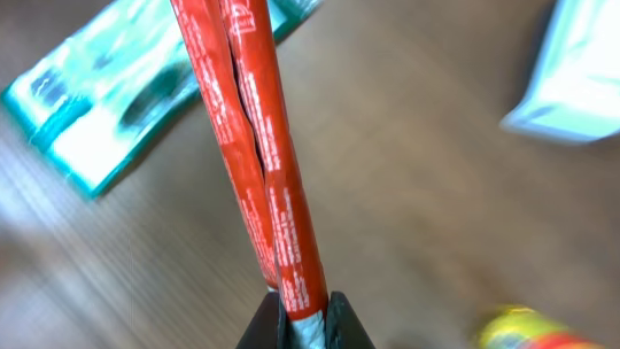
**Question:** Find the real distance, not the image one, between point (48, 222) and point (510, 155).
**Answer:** 44.7 centimeters

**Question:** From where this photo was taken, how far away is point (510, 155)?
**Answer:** 35.3 centimeters

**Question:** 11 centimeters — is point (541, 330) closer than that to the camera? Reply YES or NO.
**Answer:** NO

